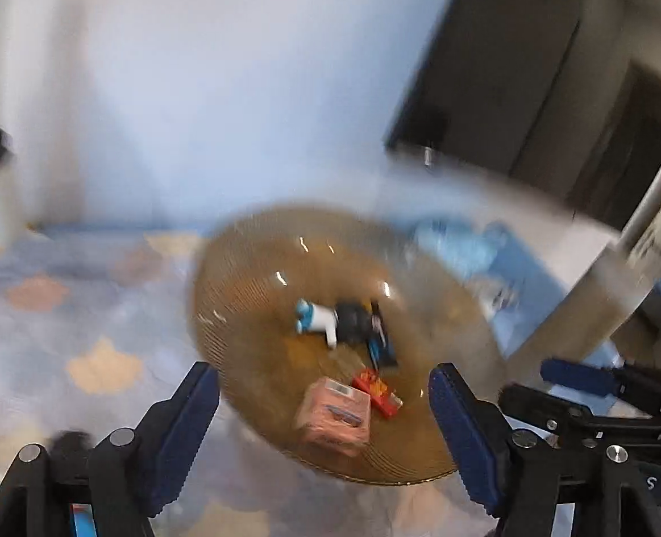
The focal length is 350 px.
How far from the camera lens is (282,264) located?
317mm

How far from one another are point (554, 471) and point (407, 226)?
0.51m

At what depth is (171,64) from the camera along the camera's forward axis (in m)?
0.25

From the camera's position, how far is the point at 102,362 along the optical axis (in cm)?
21.6

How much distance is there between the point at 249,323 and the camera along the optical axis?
28.5 centimetres

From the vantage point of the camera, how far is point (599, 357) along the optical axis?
37.6cm

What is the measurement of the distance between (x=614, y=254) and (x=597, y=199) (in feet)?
1.25

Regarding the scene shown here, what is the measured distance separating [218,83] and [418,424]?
0.35 meters

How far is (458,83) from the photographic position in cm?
26.8

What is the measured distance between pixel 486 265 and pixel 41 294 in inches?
22.30

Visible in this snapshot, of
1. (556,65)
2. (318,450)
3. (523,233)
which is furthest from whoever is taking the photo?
(523,233)

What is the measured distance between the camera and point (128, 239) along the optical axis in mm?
275

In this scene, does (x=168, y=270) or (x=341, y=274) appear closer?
(x=168, y=270)

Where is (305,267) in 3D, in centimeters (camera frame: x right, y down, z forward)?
(-2.4, -0.1, 33.3)

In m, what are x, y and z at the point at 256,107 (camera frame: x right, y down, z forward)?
(-0.073, -0.161, 0.316)

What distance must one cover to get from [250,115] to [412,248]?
22.1 cm

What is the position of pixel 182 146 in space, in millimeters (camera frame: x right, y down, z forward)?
(-146, -122, 312)

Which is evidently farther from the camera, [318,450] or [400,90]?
[400,90]

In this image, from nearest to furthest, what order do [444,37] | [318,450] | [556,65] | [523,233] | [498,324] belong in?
[318,450] → [444,37] → [556,65] → [498,324] → [523,233]

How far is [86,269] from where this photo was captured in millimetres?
245

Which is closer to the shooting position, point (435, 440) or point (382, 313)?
point (435, 440)

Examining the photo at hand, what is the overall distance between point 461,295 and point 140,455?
338 mm

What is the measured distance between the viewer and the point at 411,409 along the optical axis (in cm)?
28.6
